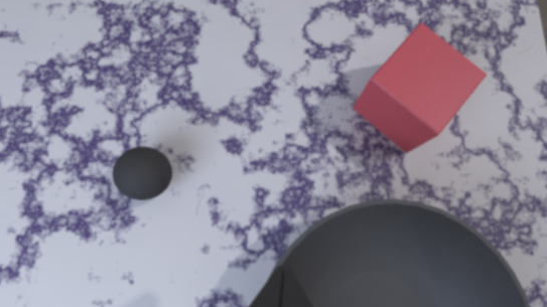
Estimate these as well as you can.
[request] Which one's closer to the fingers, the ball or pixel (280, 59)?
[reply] the ball
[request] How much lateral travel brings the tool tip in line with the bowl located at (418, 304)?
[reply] About 9.7 centimeters right.
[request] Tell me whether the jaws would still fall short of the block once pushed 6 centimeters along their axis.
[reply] Yes.
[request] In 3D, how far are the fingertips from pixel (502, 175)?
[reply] It's 23.2 centimeters.
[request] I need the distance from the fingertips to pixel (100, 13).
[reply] About 28.7 centimeters.
